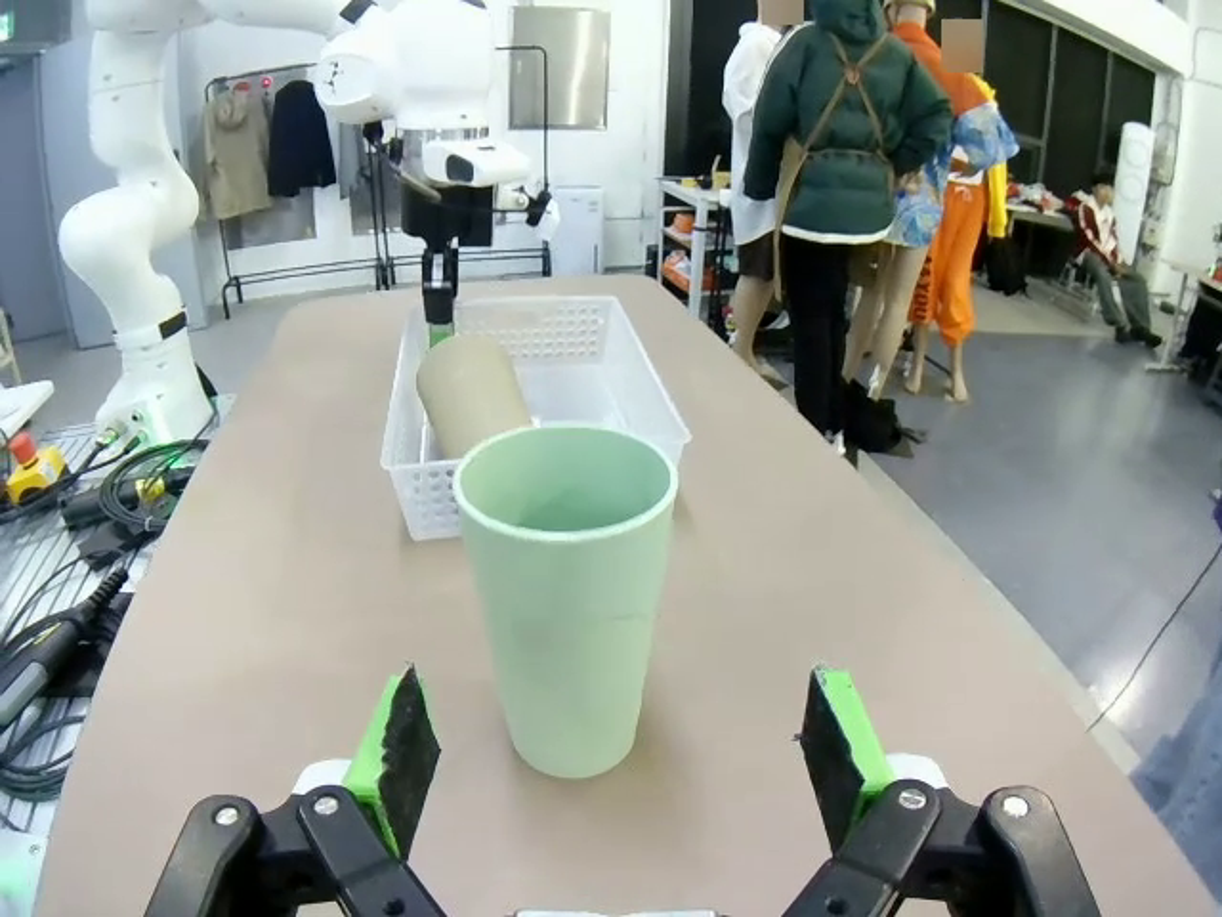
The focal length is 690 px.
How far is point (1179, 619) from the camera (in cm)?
160.2
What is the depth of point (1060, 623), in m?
1.62
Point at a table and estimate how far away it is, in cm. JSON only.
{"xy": [289, 575], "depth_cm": 44.6}
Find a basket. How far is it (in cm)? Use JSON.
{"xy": [640, 392], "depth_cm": 58.7}
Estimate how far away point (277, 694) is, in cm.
35.7
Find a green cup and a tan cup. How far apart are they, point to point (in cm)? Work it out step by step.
Green cup: pixel (569, 595), depth ≈ 24.6 cm
Tan cup: pixel (466, 388), depth ≈ 50.8 cm
Difference in the image plane ≈ 14.5 cm
Depth difference = 50.8 - 24.6 = 26.2 cm
Total distance = sqrt(difference in the image plane^2 + depth difference^2) = sqrt(14.5^2 + 26.2^2) = 29.9 cm
